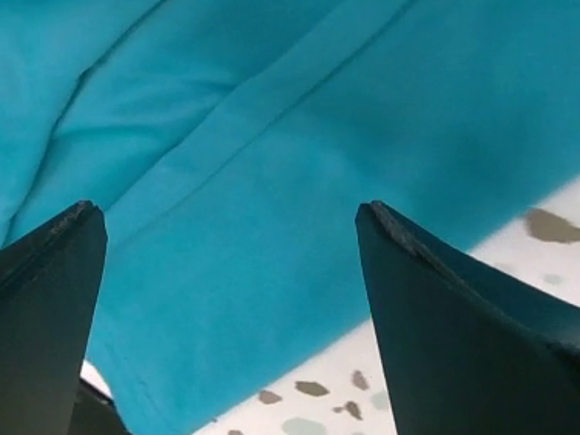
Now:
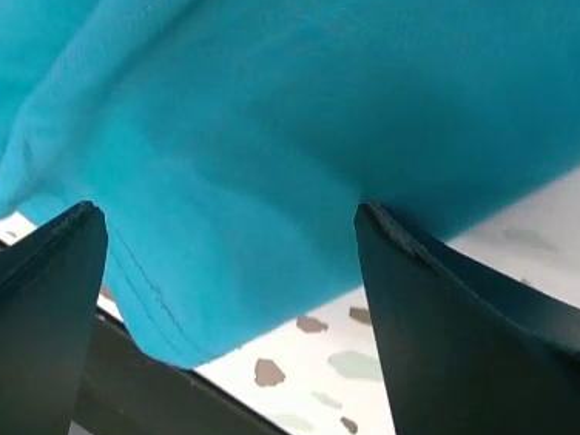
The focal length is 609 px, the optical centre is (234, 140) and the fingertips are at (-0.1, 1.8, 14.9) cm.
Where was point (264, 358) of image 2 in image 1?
[234, 429]
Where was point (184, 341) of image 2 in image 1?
[161, 422]
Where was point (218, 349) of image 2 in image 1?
[187, 427]
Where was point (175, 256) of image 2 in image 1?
[158, 358]
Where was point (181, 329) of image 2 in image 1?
[159, 412]
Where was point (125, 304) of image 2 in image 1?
[117, 391]
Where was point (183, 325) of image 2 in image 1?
[161, 409]
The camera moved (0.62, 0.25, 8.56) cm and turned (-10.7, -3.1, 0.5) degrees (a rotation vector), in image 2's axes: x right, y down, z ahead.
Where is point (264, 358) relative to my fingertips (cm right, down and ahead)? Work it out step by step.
In image 1: (234, 429)
Lens distortion: small
With the camera's turn undone = (234, 429) rotated by (10.7, 3.1, -0.5) degrees = (268, 300)
Disparity in y = 300 − 358 = -58 px
Pixels from centre = 300 − 140 = 160 px
Depth = (focal length × move down − pixels from centre × move ahead) / disparity = (609 × 0.25 − 160 × 8.56) / (-58) = (152.25 − 1369.6) / (-58) = -1217.35 / (-58) = 21.0 cm
Right of the camera = (x − centre x) × depth / focal length = (264 − 234) × 21.0 / 609 = 1.0 cm
Down from the camera = (y − centre y) × depth / focal length = (358 − 140) × 21.0 / 609 = 7.5 cm
From the fingertips = (right, down, depth) − fingertips = (1.0, 7.5, 21.0) − (-0.1, 1.8, 14.9) = (1.1, 5.7, 6.1) cm
Would closing now pinch that exact spot? no
